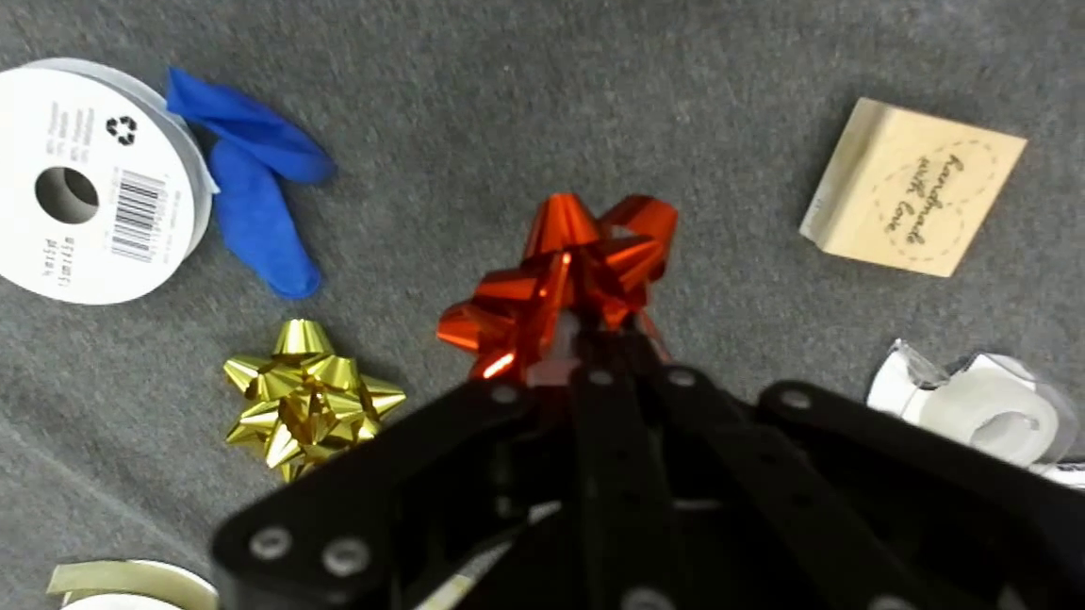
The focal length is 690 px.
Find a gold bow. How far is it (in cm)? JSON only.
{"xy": [308, 403], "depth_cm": 26.2}
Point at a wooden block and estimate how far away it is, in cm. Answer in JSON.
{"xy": [934, 189], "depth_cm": 23.1}
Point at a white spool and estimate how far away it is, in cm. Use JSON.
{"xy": [2, 167], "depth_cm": 22.2}
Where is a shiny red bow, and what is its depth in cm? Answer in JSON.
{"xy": [553, 285], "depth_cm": 15.7}
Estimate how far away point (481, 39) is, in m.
0.229
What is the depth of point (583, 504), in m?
0.087
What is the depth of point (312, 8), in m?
0.224
